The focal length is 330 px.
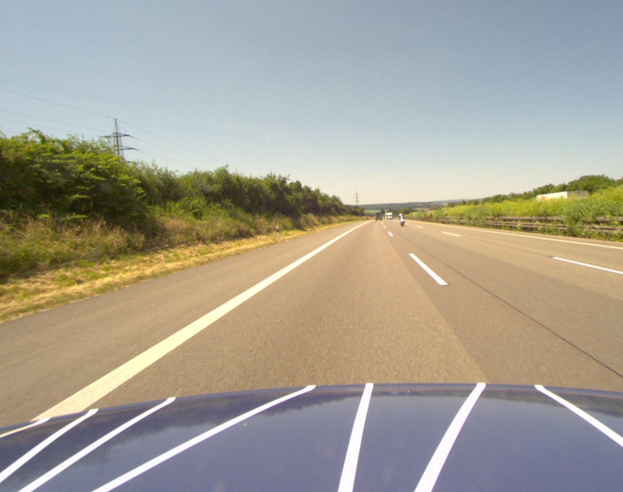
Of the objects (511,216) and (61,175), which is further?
(511,216)

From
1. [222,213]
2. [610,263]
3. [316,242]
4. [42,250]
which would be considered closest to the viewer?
[610,263]

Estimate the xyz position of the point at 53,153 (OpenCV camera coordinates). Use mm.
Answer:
(-9649, -3656, 14467)

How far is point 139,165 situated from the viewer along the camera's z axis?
23.0 meters

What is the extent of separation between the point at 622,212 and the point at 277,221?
28.5 metres

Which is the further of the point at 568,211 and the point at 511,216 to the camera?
the point at 511,216

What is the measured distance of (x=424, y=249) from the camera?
14.5m

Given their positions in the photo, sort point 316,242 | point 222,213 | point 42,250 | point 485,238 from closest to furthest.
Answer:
point 42,250
point 485,238
point 316,242
point 222,213

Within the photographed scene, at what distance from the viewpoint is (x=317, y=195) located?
70819 mm

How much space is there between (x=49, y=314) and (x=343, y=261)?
777 cm

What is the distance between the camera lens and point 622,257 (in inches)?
382

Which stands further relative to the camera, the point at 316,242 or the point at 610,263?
the point at 316,242

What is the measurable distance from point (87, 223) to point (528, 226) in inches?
935

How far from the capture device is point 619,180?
41.4m

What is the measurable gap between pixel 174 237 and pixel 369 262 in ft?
35.1

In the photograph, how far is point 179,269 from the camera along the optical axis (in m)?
12.3

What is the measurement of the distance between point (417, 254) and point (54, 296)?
1126cm

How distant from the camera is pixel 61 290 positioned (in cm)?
1005

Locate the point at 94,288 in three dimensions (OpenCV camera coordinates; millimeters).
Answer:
(-5343, 1034, 9687)

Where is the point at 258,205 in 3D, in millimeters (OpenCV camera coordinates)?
(-5343, -4515, 37480)

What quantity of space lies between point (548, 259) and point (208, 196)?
24.7 metres

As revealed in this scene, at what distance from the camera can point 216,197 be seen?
96.9 ft

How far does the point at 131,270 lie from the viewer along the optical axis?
12846 millimetres
